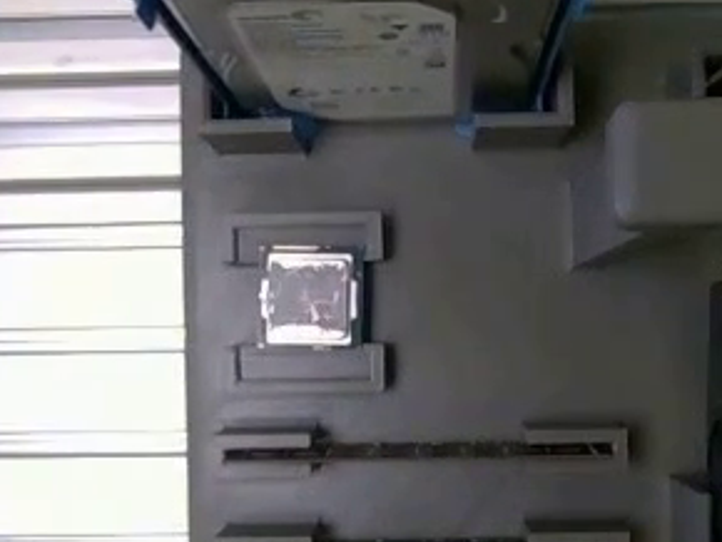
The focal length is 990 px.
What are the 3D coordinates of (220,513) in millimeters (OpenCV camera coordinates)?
(-51, 89, 359)

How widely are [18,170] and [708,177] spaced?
26.3 cm

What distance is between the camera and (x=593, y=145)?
35.9 centimetres

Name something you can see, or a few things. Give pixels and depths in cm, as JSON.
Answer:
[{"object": "processor chip", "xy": [312, 299], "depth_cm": 35.1}, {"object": "fixture", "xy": [434, 252], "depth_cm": 36.0}]

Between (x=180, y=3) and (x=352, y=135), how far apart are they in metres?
0.124

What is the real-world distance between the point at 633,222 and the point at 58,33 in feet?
0.821

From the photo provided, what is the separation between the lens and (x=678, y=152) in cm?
22.2

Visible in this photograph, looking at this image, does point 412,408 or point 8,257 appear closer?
point 412,408

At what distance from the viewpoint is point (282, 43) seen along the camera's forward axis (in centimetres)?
27.7

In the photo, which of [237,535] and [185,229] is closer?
[237,535]

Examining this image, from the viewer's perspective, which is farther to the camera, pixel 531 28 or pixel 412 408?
pixel 412 408

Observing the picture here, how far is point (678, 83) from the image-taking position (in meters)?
0.340

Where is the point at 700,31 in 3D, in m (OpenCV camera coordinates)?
(0.125, -0.088, 0.362)

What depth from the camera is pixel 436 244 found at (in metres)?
0.360

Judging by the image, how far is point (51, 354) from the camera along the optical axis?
1.234 ft

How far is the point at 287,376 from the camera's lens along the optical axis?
35.4cm

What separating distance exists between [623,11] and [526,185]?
7.6 centimetres

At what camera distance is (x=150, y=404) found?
1.219ft
